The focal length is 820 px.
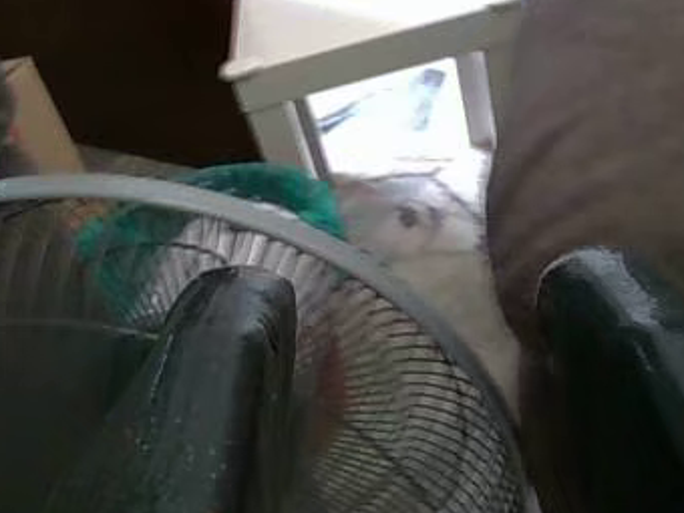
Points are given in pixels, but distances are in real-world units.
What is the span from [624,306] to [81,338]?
0.277 meters

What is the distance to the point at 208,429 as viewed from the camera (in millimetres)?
65

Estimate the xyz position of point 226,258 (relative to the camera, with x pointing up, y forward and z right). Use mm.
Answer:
(0, 308, -43)

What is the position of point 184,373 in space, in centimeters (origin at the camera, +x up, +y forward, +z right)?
(-1.0, 7.1, -1.4)

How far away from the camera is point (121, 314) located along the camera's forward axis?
320 mm

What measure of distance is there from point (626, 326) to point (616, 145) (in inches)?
6.77

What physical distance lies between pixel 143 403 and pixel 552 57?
0.265m

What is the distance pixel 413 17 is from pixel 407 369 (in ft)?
2.132

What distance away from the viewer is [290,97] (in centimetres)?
92.2

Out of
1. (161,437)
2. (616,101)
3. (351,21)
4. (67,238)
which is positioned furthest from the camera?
(351,21)

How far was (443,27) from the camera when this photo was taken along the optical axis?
34.75 inches

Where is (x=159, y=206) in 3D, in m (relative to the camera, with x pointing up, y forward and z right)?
(0.018, 0.286, -0.063)

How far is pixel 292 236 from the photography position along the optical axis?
292 mm

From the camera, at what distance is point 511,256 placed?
0.256 m

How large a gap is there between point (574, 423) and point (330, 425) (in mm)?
271

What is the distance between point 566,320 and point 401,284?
0.677 ft

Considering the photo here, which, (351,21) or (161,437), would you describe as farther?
(351,21)

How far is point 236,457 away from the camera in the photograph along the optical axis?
0.063 metres

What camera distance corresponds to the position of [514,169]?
0.273 metres

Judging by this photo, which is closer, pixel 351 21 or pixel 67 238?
pixel 67 238

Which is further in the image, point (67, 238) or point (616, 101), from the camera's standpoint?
point (67, 238)

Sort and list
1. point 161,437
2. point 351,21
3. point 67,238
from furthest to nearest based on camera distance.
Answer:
point 351,21 → point 67,238 → point 161,437

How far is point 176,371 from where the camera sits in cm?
7.2
